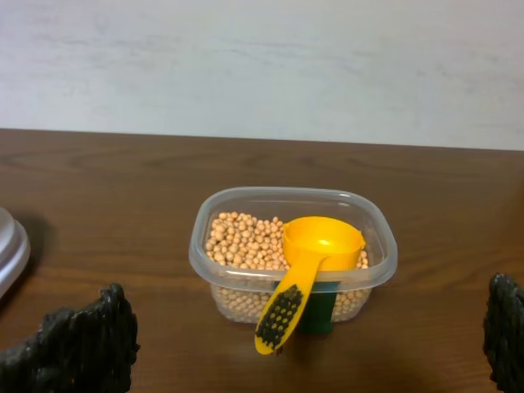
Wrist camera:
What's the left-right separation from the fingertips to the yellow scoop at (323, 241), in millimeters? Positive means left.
-17
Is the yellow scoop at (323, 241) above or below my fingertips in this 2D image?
Above
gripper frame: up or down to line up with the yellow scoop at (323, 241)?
down
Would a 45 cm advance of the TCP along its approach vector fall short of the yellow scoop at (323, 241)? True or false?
False
